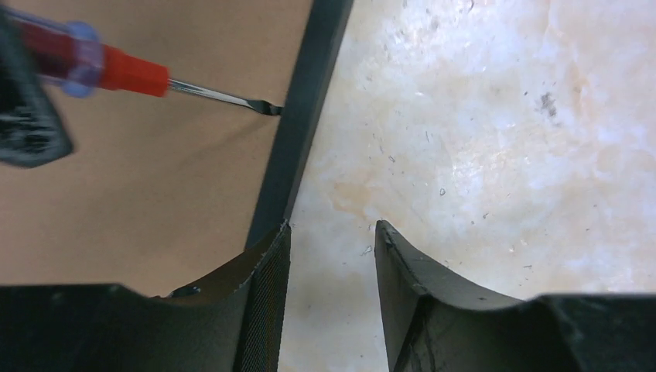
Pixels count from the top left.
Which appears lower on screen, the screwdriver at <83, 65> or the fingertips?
the fingertips

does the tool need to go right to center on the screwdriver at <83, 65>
nope

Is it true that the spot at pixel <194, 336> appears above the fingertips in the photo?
nope

